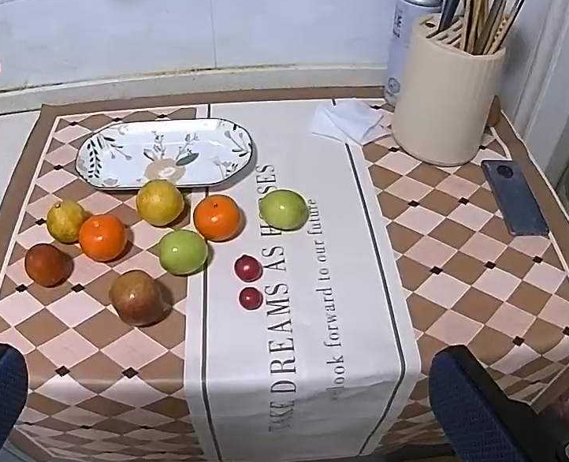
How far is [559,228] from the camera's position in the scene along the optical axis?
2.220 ft

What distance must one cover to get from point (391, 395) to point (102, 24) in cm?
73.6

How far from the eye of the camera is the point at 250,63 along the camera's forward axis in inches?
33.42

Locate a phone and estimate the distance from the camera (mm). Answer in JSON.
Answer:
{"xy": [514, 196], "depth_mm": 710}

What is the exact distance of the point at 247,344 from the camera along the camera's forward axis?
21.57 inches

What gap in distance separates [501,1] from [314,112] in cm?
38.0

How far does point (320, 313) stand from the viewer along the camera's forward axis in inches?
22.82

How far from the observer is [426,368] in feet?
1.762

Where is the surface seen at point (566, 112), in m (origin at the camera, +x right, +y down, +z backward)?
(0.551, -0.218, -0.808)

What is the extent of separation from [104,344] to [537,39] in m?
0.867

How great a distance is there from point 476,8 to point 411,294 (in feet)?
1.353

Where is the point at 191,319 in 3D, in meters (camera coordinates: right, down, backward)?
(-0.109, 0.106, -0.567)

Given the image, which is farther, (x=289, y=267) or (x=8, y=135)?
(x=8, y=135)

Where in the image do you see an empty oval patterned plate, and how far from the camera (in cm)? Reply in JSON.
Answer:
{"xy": [165, 152], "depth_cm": 75.1}

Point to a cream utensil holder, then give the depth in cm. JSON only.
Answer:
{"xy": [448, 98], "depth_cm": 66.5}

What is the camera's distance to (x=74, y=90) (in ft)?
2.715

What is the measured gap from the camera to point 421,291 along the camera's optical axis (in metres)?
0.603

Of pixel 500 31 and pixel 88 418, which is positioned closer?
pixel 88 418

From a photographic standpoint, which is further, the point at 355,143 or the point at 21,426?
the point at 355,143

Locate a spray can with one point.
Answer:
(403, 24)

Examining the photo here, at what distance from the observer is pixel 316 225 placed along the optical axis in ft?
2.193
